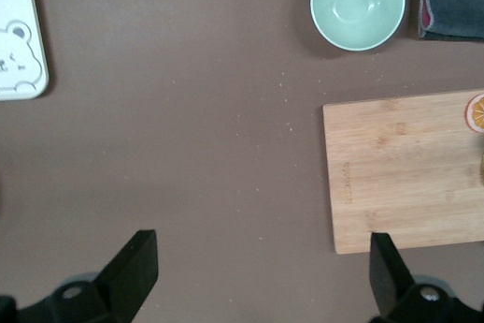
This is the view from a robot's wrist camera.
tcp to the wooden cutting board at (404, 154) along the approach axis, how far
Report lengths in centimetres. Answer in JSON.
=> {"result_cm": 36.1}
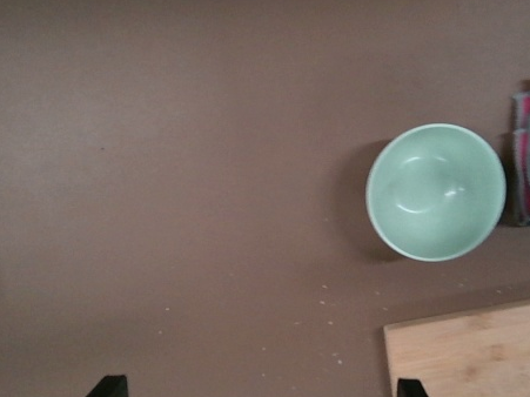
tcp to the wooden cutting board at (514, 375) along the approach axis, how far
Report lengths in centimetres. Answer in JSON.
=> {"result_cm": 28.5}
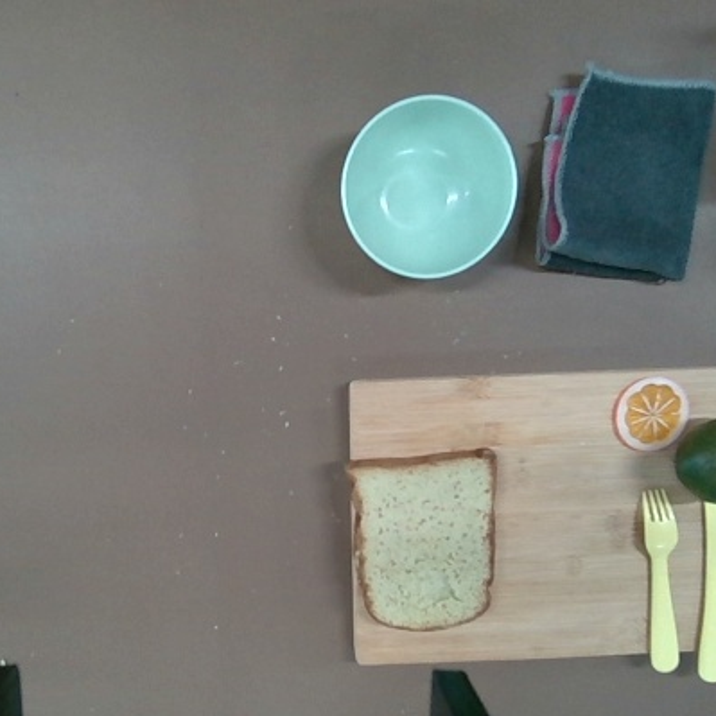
tcp to the bread at (424, 510) along the approach axis, how far
Report lengths in centimetres. Answer in JSON.
=> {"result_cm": 36.5}
